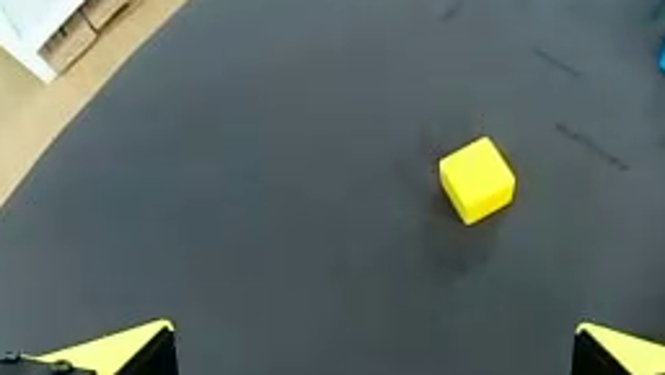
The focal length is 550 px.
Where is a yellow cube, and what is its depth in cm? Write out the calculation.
Pixel: (477, 174)
Edge pixels: (447, 196), (506, 163)
Size in the image = sqrt((506 - 447)^2 + (196 - 163)^2) = 68 px
Actual size ≈ 3.6 cm
Distance from the camera = focal length * actual size / size in the image = 550 * 3.6 / 68 = 29.1 cm
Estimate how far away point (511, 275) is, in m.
0.280
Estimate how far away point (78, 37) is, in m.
1.444
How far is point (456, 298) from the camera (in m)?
0.280
